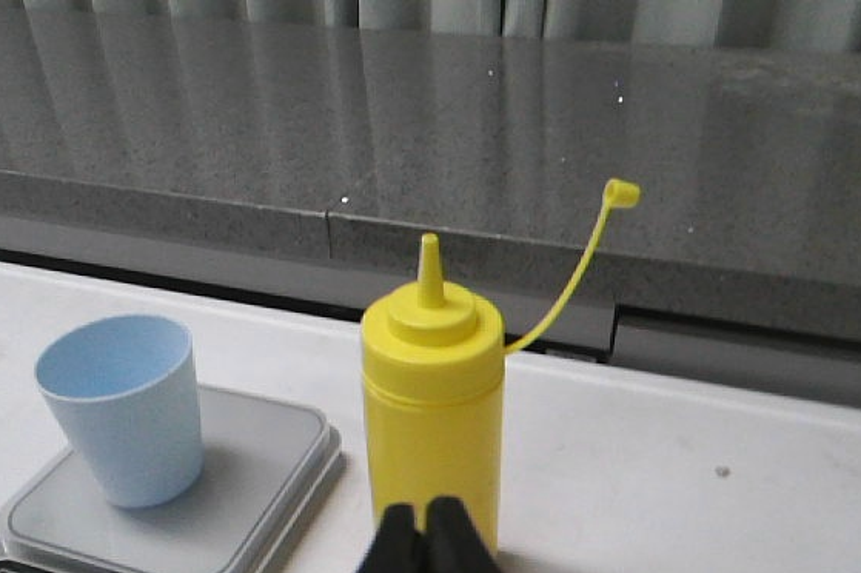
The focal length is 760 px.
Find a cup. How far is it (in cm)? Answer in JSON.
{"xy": [107, 399], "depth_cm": 35.4}
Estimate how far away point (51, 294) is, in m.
0.689
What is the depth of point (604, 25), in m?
1.057
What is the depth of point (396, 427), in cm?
31.6
